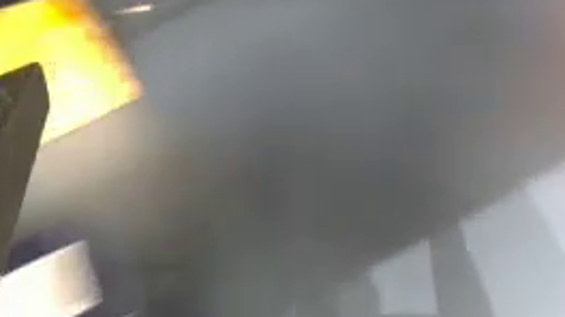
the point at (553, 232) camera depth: 0.260 m
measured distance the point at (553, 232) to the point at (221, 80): 0.149 m
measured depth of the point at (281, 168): 0.287 m
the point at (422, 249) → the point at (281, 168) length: 0.064 m
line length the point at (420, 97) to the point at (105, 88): 0.136 m
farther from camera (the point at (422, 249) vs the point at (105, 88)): the point at (105, 88)
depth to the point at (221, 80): 0.312 m
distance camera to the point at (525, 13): 0.306 m
